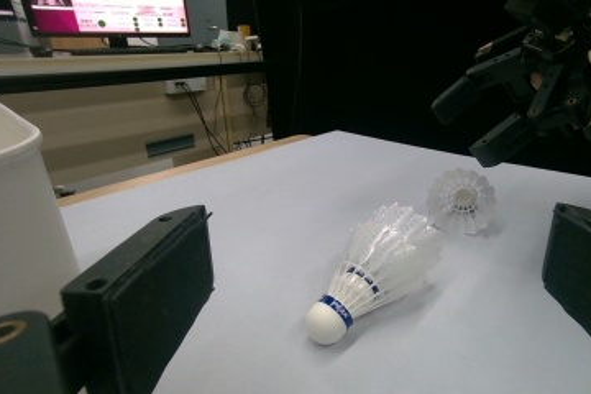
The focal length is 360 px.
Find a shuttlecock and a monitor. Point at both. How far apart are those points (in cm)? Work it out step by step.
Shuttlecock: pixel (394, 242), depth ≈ 24.8 cm
Monitor: pixel (114, 20), depth ≈ 151.4 cm
Gap across the image ≈ 127.5 cm
Depth gap = 151.4 - 24.8 = 126.6 cm
Total distance = √(gap across the image² + depth gap²) = √(127.5² + 126.6²) = 179.7 cm
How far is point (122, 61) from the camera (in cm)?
130.1
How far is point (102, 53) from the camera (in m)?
1.455
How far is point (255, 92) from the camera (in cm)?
177.8
